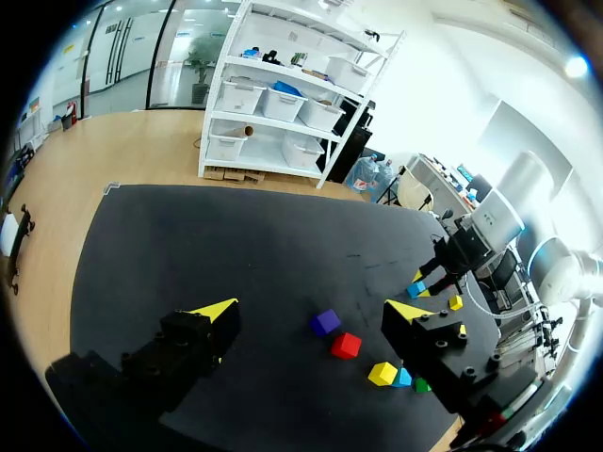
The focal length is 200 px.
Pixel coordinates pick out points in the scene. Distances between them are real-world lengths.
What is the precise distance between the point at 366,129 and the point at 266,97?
40.07 inches

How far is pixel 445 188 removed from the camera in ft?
8.452

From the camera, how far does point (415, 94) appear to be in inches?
71.32

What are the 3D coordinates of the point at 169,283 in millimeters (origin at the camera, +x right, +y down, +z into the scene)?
(-201, 77, 223)

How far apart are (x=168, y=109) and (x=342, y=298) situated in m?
3.305

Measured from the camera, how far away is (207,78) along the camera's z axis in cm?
201.0

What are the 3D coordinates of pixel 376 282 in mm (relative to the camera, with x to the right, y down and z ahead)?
(138, 111, 391)

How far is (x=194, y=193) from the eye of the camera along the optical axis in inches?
13.70

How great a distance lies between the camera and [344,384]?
0.225 meters

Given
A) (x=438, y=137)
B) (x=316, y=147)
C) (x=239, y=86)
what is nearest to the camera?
(x=239, y=86)

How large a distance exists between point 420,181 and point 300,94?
2.486m

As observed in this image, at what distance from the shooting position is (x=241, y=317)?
0.244m

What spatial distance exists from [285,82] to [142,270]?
1772 millimetres

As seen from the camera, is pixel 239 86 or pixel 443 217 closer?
pixel 239 86

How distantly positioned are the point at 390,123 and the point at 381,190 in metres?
0.930

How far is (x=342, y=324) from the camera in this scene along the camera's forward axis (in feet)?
0.975

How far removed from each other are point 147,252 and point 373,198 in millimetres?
2215

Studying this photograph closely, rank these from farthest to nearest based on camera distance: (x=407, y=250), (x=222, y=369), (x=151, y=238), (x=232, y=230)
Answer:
(x=407, y=250)
(x=232, y=230)
(x=151, y=238)
(x=222, y=369)

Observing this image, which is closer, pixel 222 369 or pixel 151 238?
pixel 222 369

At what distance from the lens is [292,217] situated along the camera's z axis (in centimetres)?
41.9

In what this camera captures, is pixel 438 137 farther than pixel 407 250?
Yes

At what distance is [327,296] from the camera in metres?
0.324

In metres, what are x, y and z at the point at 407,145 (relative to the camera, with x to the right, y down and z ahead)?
(1.363, -1.193, 2.373)
